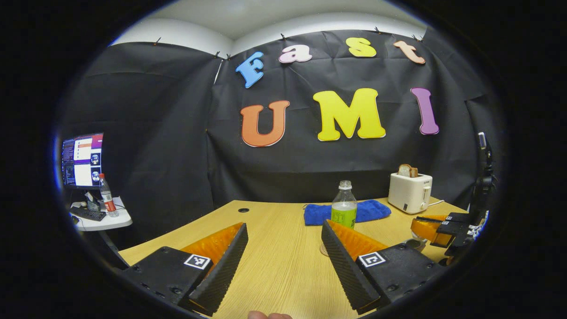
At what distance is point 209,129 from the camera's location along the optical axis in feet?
2.88

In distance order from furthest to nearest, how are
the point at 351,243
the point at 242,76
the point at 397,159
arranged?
1. the point at 242,76
2. the point at 397,159
3. the point at 351,243

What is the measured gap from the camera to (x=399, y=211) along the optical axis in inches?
16.62

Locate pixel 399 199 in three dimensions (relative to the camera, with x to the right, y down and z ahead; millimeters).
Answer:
(461, 176, 440)

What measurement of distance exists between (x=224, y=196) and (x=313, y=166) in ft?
1.91

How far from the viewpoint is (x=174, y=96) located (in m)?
0.68

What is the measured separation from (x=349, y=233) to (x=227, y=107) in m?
1.00

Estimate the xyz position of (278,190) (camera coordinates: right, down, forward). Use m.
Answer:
(-0.026, 0.177, 0.738)

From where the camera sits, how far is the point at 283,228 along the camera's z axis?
437 millimetres

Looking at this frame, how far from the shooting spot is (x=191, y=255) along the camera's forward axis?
0.06 m

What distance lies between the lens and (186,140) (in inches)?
29.43

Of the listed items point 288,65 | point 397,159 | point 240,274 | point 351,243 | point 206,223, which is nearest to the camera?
point 351,243

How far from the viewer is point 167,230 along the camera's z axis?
54.1 centimetres

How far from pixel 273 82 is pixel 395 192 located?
95.1 centimetres

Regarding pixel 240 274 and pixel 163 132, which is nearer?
pixel 240 274

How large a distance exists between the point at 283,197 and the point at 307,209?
0.20 m

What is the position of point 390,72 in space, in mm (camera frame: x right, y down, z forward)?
(624, -582, 559)

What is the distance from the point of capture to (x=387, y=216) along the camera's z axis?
0.41 metres

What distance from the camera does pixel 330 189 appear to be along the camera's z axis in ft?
2.16

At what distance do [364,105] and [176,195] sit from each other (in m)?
1.11

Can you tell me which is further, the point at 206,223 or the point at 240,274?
the point at 206,223

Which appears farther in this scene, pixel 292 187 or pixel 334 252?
pixel 292 187

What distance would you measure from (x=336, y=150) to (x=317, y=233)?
42.2 centimetres
